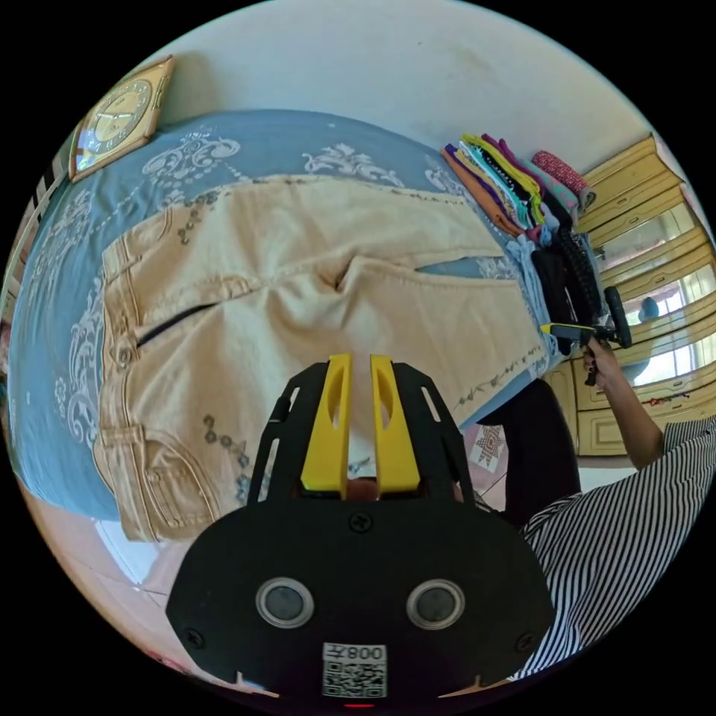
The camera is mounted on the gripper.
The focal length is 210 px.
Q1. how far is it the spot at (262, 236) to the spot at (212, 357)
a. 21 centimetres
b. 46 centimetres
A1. a. 21 centimetres

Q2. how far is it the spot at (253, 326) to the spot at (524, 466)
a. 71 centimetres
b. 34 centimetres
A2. a. 71 centimetres

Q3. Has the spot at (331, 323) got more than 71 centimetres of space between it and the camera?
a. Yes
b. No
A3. b. No

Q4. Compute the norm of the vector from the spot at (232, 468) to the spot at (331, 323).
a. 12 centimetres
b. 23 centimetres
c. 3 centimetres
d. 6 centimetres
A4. b. 23 centimetres

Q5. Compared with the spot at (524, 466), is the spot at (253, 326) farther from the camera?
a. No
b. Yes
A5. a. No

